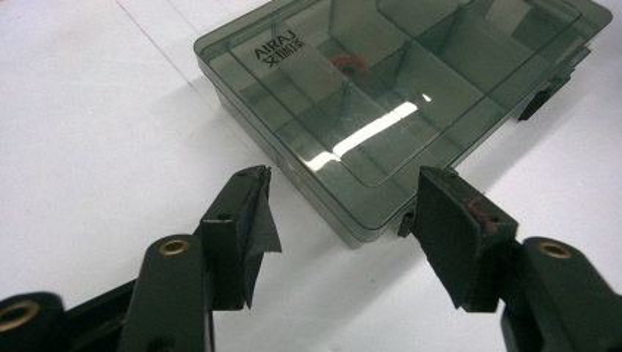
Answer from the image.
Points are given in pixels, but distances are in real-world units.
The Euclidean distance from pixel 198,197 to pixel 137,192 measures 3.5 centimetres.
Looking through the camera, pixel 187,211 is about 19.4 centimetres away.
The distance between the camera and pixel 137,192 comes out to 18.9 centimetres.
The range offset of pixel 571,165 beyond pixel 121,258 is 11.4 centimetres.
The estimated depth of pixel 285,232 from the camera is 21.3 centimetres.
